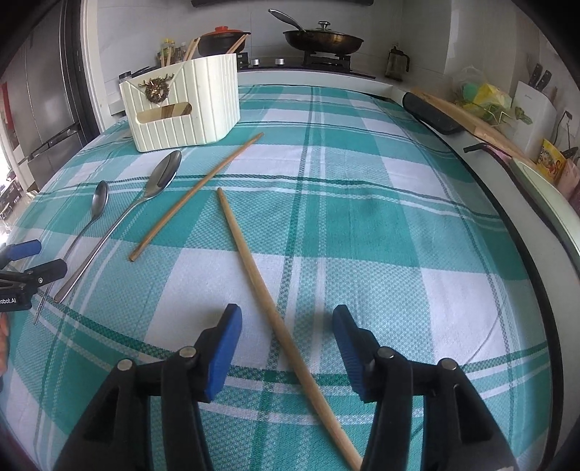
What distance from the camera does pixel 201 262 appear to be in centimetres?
14.7

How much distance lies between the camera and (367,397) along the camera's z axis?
0.202ft

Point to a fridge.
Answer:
(39, 108)

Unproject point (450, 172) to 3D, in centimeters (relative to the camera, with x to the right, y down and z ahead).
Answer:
(24.3, -11.6, 24.9)

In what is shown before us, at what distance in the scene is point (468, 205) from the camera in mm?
200

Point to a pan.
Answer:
[322, 37]

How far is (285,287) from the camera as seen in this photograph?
0.14m

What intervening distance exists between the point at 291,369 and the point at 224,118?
30.4cm

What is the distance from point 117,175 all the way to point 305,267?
0.29 meters

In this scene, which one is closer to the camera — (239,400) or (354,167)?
(239,400)

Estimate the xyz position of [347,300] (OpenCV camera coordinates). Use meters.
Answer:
(0.038, 0.030, 0.130)

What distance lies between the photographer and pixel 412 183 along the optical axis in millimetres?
215

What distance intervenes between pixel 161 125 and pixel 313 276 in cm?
28.7

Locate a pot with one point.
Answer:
(221,37)

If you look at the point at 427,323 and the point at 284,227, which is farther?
the point at 284,227

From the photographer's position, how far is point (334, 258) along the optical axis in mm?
149

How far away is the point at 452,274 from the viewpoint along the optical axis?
140 millimetres

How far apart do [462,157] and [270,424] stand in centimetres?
42.0

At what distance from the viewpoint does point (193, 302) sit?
5.02 inches

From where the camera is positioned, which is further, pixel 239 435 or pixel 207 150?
pixel 207 150
